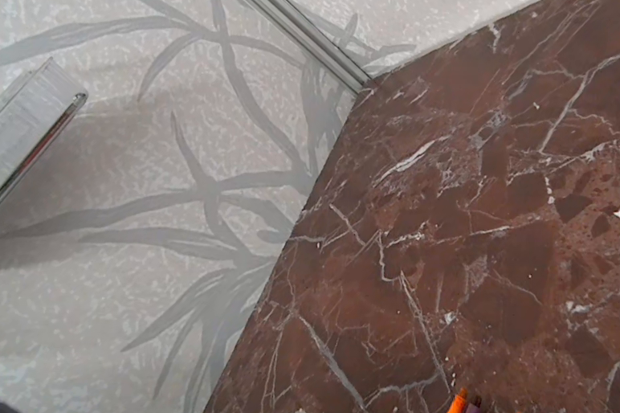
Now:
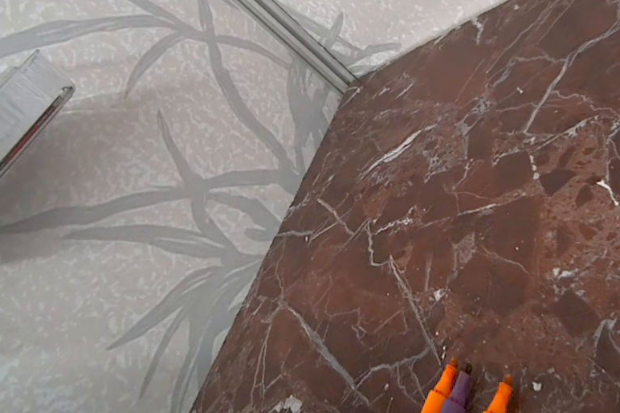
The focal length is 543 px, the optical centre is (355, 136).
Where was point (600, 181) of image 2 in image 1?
[617, 212]
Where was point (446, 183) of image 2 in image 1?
[458, 199]
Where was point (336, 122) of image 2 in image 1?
[350, 124]
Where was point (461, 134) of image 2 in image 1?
[475, 148]
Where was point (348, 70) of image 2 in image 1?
[362, 69]
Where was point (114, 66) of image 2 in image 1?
[127, 68]
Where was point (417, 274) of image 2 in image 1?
[428, 294]
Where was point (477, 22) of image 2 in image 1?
[494, 29]
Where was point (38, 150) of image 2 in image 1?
[52, 154]
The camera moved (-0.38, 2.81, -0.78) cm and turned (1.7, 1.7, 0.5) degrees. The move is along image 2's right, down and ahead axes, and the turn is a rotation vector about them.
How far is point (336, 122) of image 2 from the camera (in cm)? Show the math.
In image 1: (350, 124)
Lens distortion: small
Without the rotation = (350, 124) rotated by (-1.7, -1.7, -0.5) degrees = (334, 140)
Shift in y = 140 - 122 = 18 px
Pixels from centre = 140 - 136 = 4 px
Depth = (focal length * move down - pixels from centre * move ahead) / shift = (543 * 2.81 - 4 * (-0.78)) / 18 = (1525.83 - (-3.12)) / 18 = 1528.95 / 18 = 84.9 cm
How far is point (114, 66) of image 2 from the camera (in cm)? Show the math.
In image 1: (127, 68)
Lens distortion: small
Without the rotation = (127, 68) rotated by (-1.7, -1.7, -0.5) degrees = (108, 86)
Shift in y = 86 - 66 = 20 px
Pixels from centre = 86 - 136 = -50 px
Depth = (focal length * move down - pixels from centre * move ahead) / shift = (543 * 2.81 - (-50) * (-0.78)) / 20 = (1525.83 - 39) / 20 = 1486.83 / 20 = 74.3 cm
